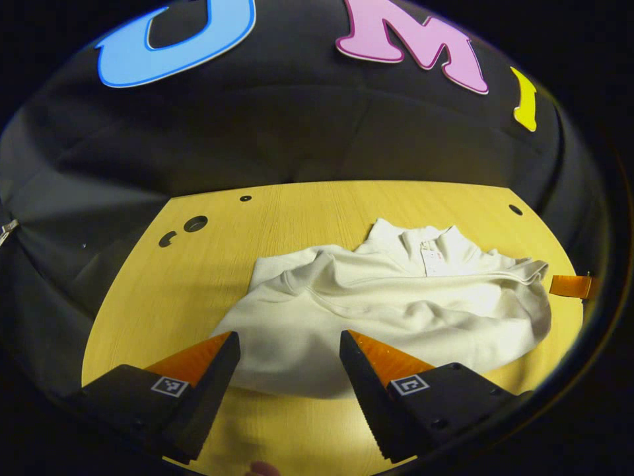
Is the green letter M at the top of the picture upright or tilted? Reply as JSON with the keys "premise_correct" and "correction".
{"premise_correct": false, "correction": "The letter M is pink, not green; it looks tilted."}
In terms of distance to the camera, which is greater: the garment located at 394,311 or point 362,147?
Point 362,147
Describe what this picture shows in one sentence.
A wide-angle view shows a two-fingered gripper with orange parts over a light wood table, where a crumpled off-white garment lies in front of a black backdrop with colourful letters.
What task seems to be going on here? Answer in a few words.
Handling or folding a garment
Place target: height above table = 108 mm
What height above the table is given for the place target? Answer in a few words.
108 mm
